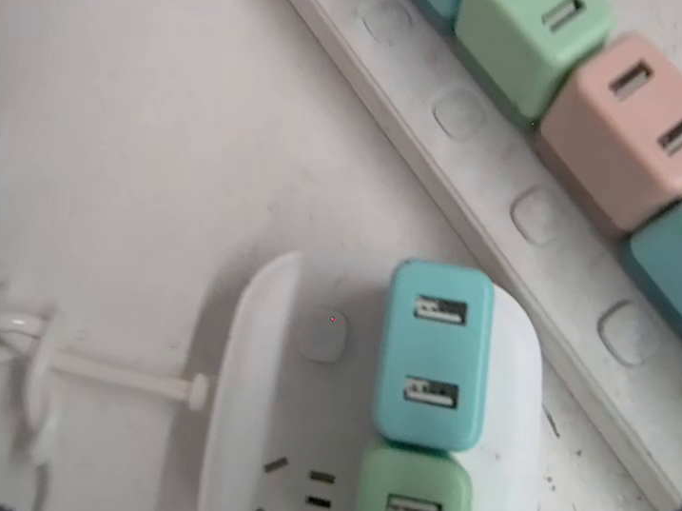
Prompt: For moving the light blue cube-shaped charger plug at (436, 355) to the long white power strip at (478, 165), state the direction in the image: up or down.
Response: up

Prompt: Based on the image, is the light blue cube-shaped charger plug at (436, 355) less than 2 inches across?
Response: yes

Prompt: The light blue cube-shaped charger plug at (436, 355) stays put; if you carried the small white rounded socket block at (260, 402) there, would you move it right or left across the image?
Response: right

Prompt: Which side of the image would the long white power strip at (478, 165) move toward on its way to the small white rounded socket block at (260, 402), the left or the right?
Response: left

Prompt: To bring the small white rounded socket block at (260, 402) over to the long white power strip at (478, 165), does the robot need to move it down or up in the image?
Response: up

